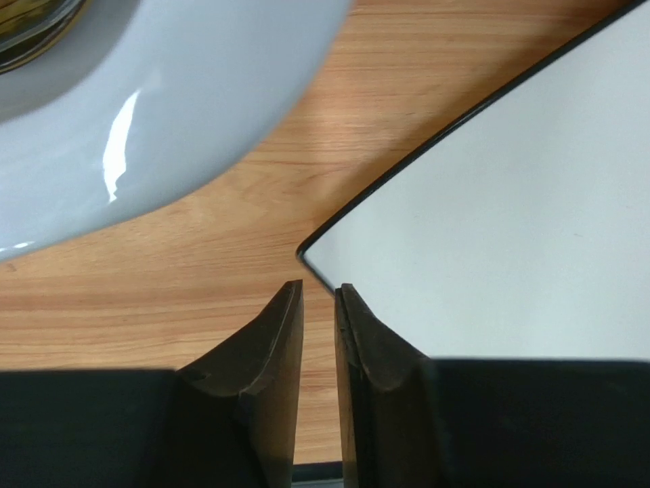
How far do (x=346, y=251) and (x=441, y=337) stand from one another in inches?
3.01

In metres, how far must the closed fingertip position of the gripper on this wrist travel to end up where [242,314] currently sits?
0.092

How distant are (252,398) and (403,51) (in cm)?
17.4

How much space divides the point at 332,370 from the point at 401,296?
5.9 centimetres

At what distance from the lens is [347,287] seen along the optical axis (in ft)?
0.453

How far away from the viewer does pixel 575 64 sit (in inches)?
7.62

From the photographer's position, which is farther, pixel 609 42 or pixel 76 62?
pixel 609 42

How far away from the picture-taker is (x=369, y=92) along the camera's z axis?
0.192m

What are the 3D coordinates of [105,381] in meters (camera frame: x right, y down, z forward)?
(-0.017, 0.011, 0.034)

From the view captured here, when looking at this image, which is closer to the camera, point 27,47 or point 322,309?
point 27,47

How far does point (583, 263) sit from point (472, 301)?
0.202 ft

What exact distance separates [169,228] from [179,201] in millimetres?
14

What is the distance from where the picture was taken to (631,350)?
258 millimetres

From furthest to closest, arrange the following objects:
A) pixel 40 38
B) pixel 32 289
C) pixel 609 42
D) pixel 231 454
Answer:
pixel 32 289, pixel 609 42, pixel 40 38, pixel 231 454

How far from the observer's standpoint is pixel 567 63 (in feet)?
0.633

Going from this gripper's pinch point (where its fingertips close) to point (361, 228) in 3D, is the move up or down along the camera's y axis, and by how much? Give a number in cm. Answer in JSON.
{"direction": "up", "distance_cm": 2.4}

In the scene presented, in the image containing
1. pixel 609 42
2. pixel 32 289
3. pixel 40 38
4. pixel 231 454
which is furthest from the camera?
pixel 32 289

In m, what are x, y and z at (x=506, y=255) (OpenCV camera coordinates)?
(0.094, 0.006, 0.228)

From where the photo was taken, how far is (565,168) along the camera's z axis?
0.694 feet

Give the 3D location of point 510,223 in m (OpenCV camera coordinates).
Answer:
(0.093, -0.010, 0.221)

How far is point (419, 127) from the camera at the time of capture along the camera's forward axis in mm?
199

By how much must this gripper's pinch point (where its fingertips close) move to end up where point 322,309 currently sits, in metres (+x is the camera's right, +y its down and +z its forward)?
(0.001, 0.018, 0.083)

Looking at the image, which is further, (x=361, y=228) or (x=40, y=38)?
(x=361, y=228)

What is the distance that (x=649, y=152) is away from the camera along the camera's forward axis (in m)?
0.212

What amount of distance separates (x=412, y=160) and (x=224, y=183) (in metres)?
0.088

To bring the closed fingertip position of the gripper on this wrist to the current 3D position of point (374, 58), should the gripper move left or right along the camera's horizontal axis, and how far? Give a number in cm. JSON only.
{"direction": "right", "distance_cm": 2.4}

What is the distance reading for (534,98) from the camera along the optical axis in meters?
0.198
